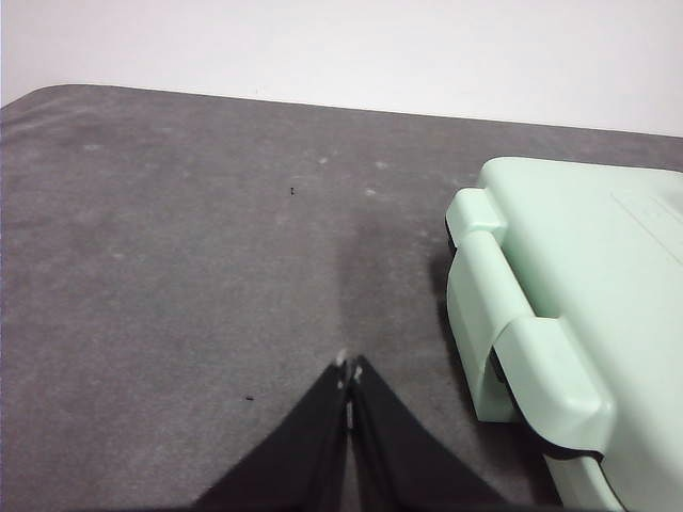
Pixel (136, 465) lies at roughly 8.6 inches from the camera.
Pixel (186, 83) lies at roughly 26.2 inches from the camera.
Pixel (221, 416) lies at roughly 9.6 inches from the camera.
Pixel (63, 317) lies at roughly 11.5 inches from the camera.
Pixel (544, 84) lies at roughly 27.1 inches from the camera.
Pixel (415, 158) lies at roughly 21.9 inches from the camera.
